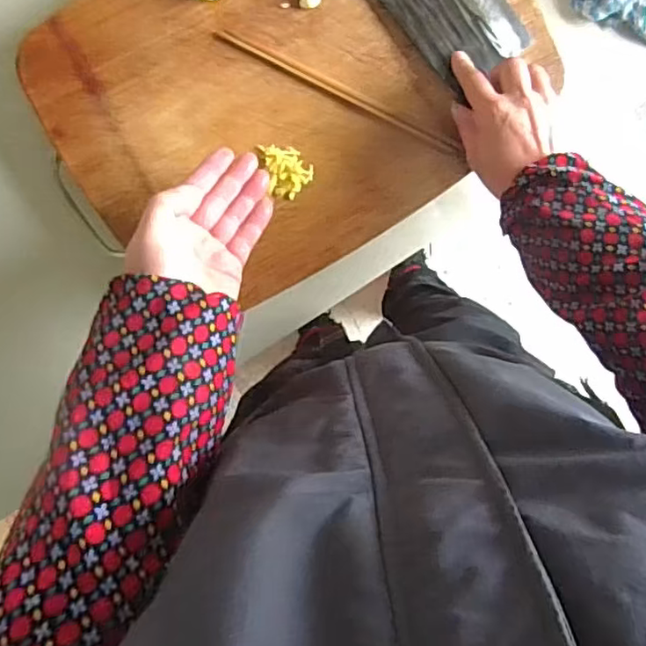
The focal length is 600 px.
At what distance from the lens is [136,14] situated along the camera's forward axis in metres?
0.496

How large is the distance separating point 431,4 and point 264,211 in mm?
241

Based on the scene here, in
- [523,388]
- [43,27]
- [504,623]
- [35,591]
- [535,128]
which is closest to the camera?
[504,623]

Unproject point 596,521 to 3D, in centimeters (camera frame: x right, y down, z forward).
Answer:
(10.2, 7.2, 22.8)

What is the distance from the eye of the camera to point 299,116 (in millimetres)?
519

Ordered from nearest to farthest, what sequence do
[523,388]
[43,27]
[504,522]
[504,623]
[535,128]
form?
[504,623] → [504,522] → [523,388] → [535,128] → [43,27]

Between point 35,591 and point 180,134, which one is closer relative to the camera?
point 35,591

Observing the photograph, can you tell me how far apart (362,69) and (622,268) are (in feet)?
0.929

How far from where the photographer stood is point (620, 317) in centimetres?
37.8

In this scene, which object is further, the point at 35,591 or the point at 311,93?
the point at 311,93

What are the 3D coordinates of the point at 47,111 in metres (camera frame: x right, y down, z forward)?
(-0.227, -0.180, 0.512)

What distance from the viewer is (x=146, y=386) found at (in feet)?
1.261

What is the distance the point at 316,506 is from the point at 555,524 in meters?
0.105

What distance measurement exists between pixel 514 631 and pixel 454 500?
0.063m

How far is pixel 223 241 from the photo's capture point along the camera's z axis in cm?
47.9

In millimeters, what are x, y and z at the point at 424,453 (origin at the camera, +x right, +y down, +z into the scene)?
(52, 61, 309)

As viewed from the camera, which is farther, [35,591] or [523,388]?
[35,591]

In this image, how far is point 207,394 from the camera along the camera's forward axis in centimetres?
40.1

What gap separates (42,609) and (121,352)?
0.430ft

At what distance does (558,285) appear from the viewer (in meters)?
0.424

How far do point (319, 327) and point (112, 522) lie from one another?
0.944m

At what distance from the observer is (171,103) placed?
51.4cm

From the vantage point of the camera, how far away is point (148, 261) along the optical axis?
41.0cm
